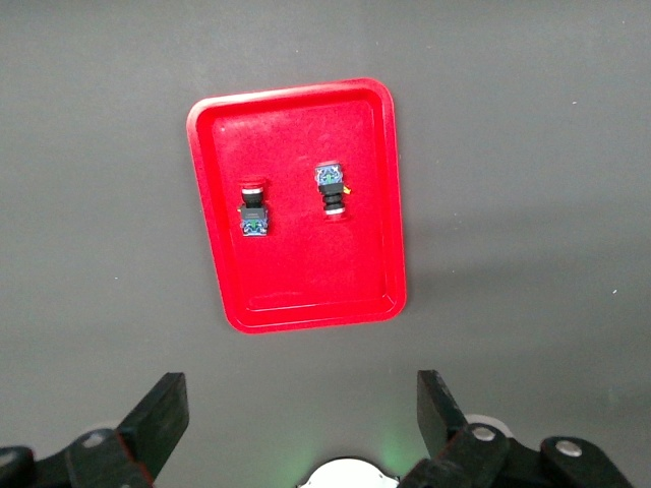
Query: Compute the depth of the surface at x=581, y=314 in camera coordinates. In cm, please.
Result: 60.3
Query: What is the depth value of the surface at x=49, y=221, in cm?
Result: 56.4
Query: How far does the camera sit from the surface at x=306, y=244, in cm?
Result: 57.3
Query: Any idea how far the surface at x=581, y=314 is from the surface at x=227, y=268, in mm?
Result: 542
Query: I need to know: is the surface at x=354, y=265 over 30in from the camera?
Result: Nope
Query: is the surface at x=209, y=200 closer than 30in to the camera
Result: Yep
